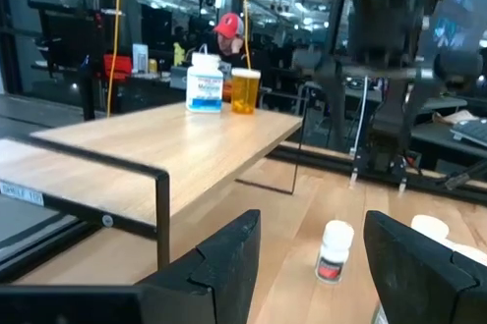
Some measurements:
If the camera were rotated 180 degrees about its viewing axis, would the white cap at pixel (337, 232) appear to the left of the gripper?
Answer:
yes
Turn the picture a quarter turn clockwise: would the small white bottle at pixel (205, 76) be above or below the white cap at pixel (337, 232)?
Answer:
above
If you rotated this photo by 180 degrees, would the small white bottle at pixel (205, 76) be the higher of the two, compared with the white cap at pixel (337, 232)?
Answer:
no
